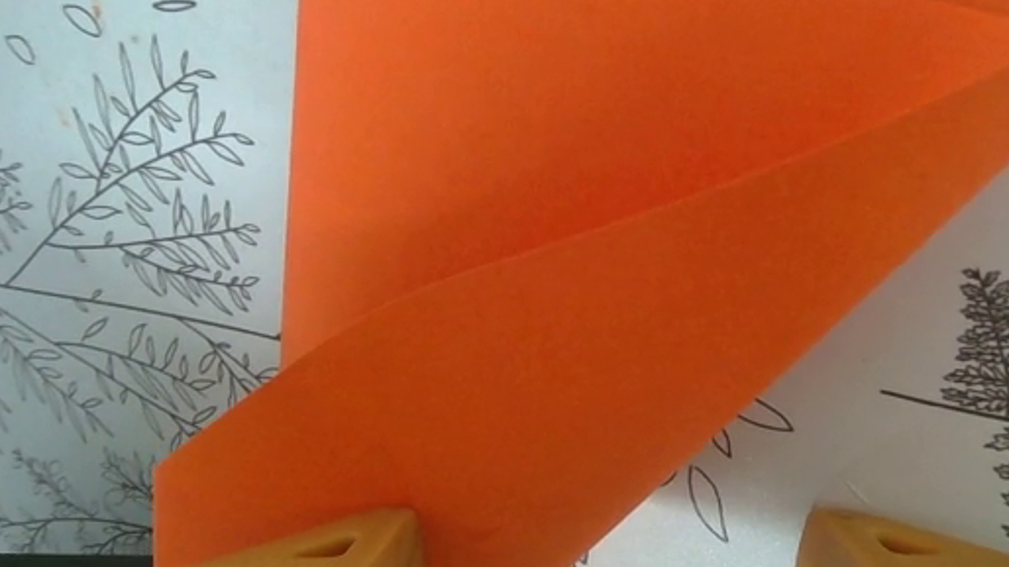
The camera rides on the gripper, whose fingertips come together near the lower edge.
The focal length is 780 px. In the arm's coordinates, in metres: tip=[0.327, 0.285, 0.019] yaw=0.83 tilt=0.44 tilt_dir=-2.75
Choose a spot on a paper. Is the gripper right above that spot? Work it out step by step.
Paper: at (591, 220)
Where the gripper would land: (639, 512)
Gap right in the image ~ -0.003 m
Gap up in the image ~ 0.039 m
Image right, in the arm's axes = (cos(yaw), sin(yaw)) = (cos(0.83), sin(0.83)) = (0.675, 0.738)
Image up, in the arm's axes = (-sin(yaw), cos(yaw)) = (-0.738, 0.675)
Move = gap right * image right + gap up * image up = -0.003 * (0.675, 0.738) + 0.039 * (-0.738, 0.675) = (-0.031, 0.024) m
Goal = tip + move = (0.327, 0.285) + (-0.031, 0.024) = (0.296, 0.309) m
Length of the move = sqrt((-0.031)**2 + 0.024**2) = 0.039 m
Lined up (within 0.02 m)? 0.039 >= 0.02, so no
